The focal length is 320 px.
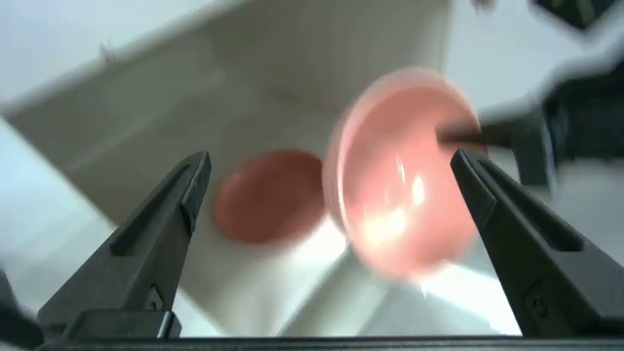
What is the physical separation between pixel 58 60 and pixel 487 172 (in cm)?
15.8

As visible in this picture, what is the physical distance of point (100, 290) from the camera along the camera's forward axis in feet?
0.225

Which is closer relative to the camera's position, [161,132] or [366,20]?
[366,20]

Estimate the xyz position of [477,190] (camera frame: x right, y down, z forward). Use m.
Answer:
(0.057, 0.003, 0.108)

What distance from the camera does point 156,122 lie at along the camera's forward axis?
60.8cm

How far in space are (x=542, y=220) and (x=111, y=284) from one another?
11.1 centimetres

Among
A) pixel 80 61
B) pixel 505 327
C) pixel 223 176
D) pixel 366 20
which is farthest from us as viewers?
pixel 505 327

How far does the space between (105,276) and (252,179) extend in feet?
1.263

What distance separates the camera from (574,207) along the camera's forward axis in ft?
1.320

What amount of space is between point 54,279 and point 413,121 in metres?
0.258

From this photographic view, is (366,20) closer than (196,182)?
No

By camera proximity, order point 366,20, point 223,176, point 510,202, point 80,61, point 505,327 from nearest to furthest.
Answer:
point 510,202, point 80,61, point 366,20, point 223,176, point 505,327

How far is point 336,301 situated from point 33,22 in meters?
0.596

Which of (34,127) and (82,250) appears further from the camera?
(34,127)

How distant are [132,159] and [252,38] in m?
0.302

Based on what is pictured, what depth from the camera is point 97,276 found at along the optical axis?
0.072 meters

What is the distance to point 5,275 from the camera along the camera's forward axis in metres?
0.110

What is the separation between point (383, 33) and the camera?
38.6 centimetres

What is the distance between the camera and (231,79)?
0.693m

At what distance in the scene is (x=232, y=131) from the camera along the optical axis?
1.926 feet

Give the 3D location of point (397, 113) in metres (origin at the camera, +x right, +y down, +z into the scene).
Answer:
(0.072, -0.056, 0.265)

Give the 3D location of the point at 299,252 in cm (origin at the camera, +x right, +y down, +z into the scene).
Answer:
(-1.4, 8.5, 37.5)

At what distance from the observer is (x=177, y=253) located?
0.096 m
